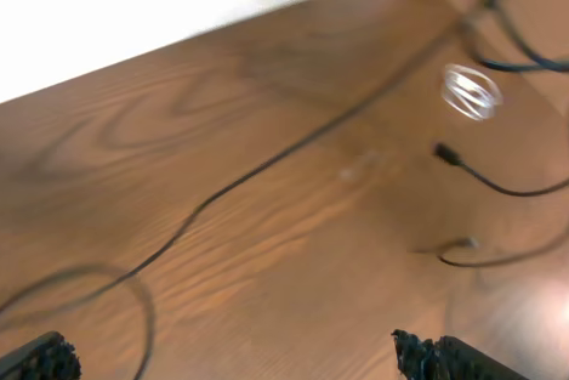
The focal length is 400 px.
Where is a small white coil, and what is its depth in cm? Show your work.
Pixel: (473, 97)
Edge pixels: (444, 74), (494, 108)
Span in the image = √((494 − 444)² + (108 − 74)²) = 60 px
True span ≈ 11.6 cm
Distance from the camera = focal length × true span / span in the image = 400 × 11.6 / 60 = 77.3 cm
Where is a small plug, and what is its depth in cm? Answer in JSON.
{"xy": [447, 153], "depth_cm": 65.4}
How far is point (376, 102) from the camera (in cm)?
65.8
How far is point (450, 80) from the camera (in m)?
0.740
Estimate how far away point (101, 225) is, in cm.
45.0
